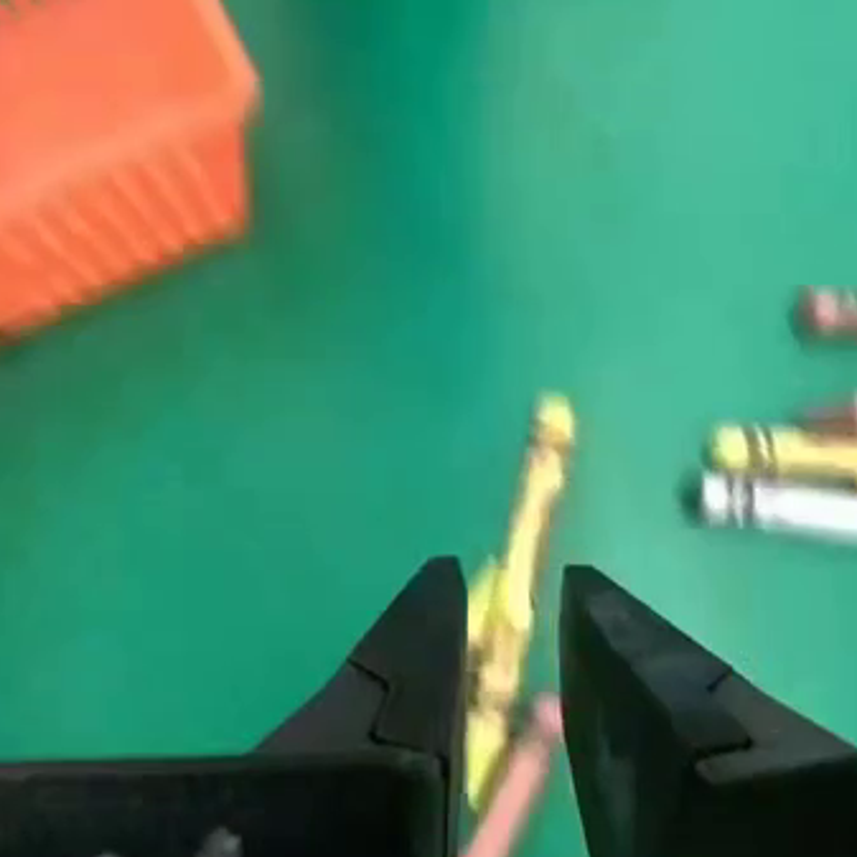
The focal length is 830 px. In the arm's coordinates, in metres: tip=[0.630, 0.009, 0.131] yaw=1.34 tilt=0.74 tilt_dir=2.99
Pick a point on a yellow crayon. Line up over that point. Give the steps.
Yellow crayon: pixel (509, 611)
Where the gripper would land: (514, 676)
Gap right in the picture ≈ 0.000 m
Gap up in the picture ≈ 0.014 m
Picture right, in the arm's axes = (cos(yaw), sin(yaw)) = (cos(1.34), sin(1.34)) = (0.229, 0.973)
Picture up, in the arm's axes = (-sin(yaw), cos(yaw)) = (-0.973, 0.229)
Move = gap right × picture right + gap up × picture up = 0.000 × (0.229, 0.973) + 0.014 × (-0.973, 0.229) = (-0.014, 0.003) m
New position = tip + move = (0.630, 0.009) + (-0.014, 0.003) = (0.616, 0.012) m
Length of the move = √((-0.014)² + 0.003²) = 0.014 m
Lined up already (within 0.02 m)? 0.014 < 0.02, so yes
